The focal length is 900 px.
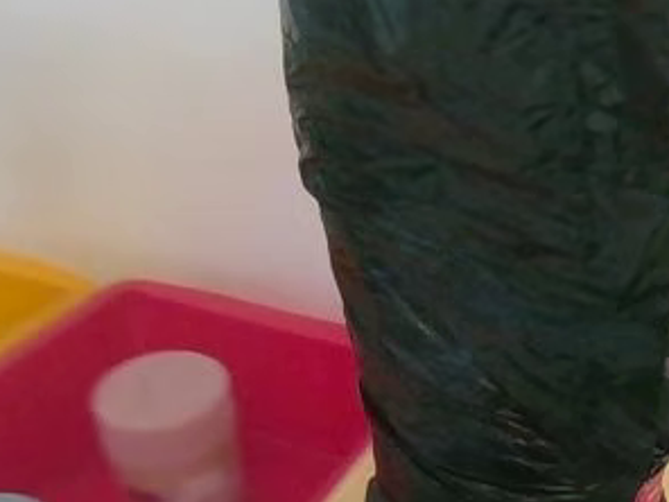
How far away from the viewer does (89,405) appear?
441 mm

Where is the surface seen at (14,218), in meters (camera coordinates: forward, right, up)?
(0.543, -0.180, 0.018)

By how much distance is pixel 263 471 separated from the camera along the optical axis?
1.390 ft

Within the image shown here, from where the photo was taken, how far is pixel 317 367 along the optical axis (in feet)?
1.34

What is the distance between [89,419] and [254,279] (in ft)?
0.34

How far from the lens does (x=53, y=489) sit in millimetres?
423

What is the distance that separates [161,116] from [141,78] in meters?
0.02

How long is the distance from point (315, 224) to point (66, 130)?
5.85 inches

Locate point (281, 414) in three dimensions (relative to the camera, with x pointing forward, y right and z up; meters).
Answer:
(0.433, -0.024, -0.079)

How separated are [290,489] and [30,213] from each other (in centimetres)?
23.4

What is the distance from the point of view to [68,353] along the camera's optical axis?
0.43 meters

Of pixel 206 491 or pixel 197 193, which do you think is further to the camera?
pixel 197 193

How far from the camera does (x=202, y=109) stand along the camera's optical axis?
1.473ft

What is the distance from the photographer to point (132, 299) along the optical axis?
45.0 centimetres

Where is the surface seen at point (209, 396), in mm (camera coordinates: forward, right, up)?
(347, -47, -56)

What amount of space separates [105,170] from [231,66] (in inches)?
4.20

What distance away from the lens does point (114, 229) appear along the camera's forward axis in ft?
1.67

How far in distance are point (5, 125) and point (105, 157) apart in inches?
2.58

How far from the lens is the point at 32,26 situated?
0.48 metres
